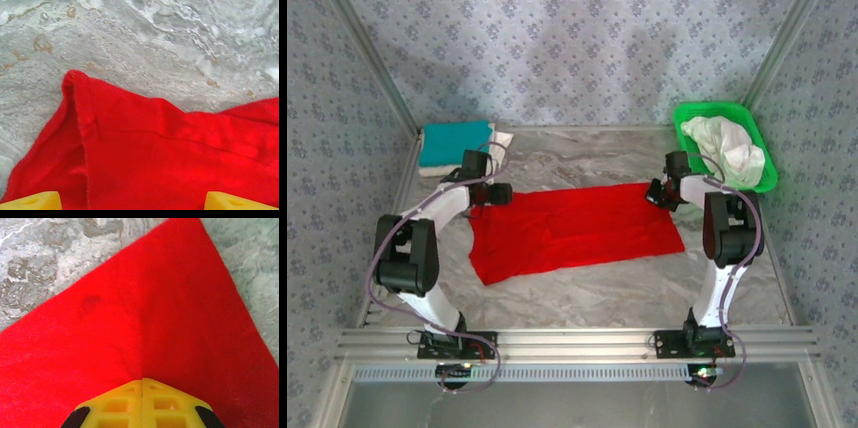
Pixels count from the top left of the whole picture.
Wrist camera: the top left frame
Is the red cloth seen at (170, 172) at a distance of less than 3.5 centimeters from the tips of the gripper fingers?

no

